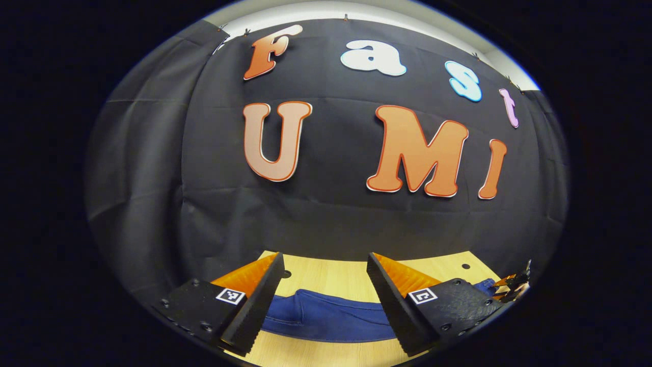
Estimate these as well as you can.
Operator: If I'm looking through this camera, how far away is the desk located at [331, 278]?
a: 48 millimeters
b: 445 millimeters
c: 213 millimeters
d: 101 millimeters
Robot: c
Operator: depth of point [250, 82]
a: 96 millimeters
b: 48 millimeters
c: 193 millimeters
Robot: c
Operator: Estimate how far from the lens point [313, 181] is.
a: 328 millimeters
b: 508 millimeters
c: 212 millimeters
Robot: c
